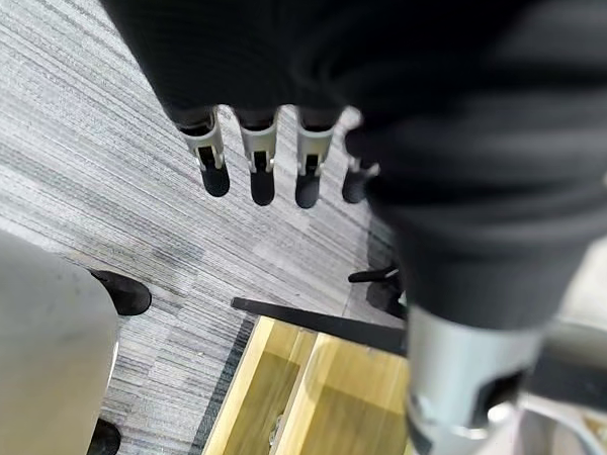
Question: In the actual world, the surface at (x=364, y=97) is how far from the surface at (x=115, y=165)? Roughly is fine.
Answer: 594 millimeters

Question: The surface at (x=253, y=75) and the surface at (x=215, y=353): distance? Roughly is fine.
Answer: 594 millimeters

Question: How far into the scene is the surface at (x=172, y=220), counting from the camera? Roughly is fine.
Answer: 572 millimeters

Question: How far from the camera would you say the surface at (x=253, y=75) is? Roughly is fine.
Answer: 70 millimeters

Question: Work out whether the surface at (x=115, y=165) or the surface at (x=473, y=436) is the more distant one.
Answer: the surface at (x=115, y=165)

Question: Find the distance between the surface at (x=215, y=353) and the camera. Roughly is fine.
Answer: 577 millimeters

Question: Please compute the straight-line distance between the surface at (x=106, y=428) and the surface at (x=172, y=220). Roughly is fine.
Answer: 352 millimeters

Question: how far away is the surface at (x=364, y=97) from the camera in this shot
Roughly is fine.
Answer: 54 millimeters

